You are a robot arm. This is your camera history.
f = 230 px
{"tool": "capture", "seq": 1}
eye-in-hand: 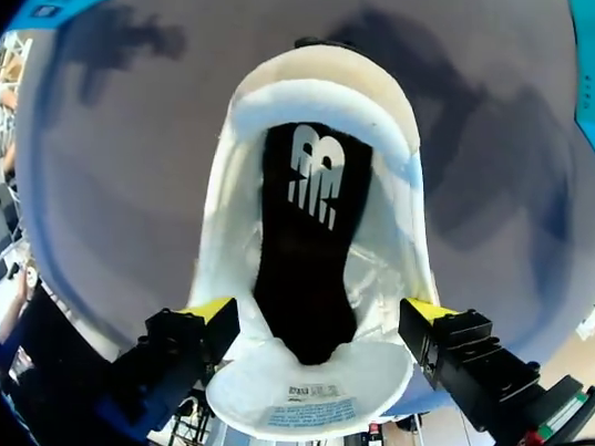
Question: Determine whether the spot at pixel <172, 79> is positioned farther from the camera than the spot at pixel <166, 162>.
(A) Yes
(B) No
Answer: (B)

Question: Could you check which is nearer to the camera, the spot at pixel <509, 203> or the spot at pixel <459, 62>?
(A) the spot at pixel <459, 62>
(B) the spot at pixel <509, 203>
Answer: (A)

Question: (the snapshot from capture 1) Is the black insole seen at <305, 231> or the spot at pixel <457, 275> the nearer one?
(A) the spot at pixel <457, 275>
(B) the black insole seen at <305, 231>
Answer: (B)

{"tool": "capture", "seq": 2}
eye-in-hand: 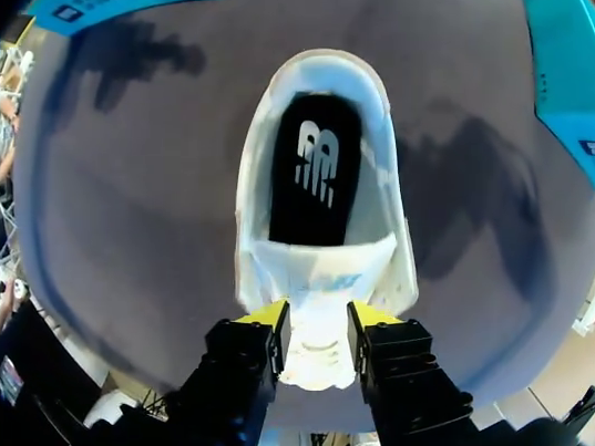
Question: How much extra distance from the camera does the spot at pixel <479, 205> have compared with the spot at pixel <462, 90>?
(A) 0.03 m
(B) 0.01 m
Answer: (A)

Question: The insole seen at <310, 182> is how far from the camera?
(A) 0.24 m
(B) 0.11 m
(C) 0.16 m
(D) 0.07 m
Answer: (C)

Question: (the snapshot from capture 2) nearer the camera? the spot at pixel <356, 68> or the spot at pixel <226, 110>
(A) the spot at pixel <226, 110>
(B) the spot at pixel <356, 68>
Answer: (B)

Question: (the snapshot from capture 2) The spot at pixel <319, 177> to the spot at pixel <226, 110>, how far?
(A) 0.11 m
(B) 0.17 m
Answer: (A)

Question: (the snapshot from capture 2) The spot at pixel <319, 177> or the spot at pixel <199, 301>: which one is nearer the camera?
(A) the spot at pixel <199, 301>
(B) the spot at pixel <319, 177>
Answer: (B)

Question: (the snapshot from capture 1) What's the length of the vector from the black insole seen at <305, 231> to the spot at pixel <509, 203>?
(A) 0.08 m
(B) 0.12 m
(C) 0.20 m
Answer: (C)

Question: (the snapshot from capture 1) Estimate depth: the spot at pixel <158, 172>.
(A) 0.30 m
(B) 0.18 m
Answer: (B)

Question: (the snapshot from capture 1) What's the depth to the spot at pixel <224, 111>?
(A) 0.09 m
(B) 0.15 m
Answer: (B)

